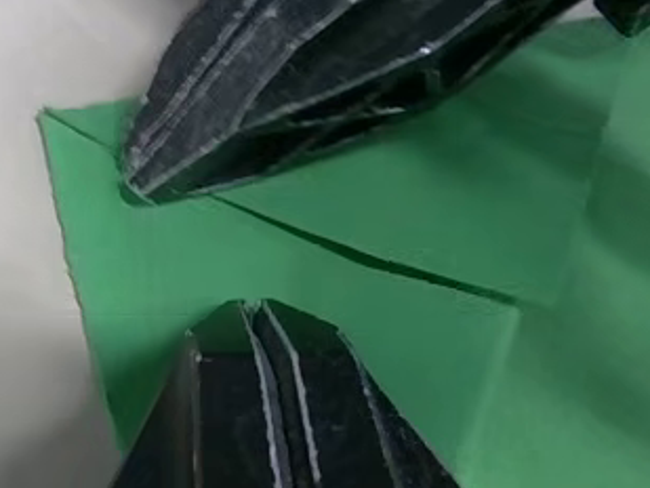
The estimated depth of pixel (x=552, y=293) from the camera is 11.4 cm.
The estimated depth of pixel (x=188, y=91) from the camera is 10.5 cm.
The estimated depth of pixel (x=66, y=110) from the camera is 11.1 cm.
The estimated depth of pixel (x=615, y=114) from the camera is 14.0 cm.
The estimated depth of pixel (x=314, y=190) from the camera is 11.6 cm.
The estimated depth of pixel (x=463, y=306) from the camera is 10.9 cm.
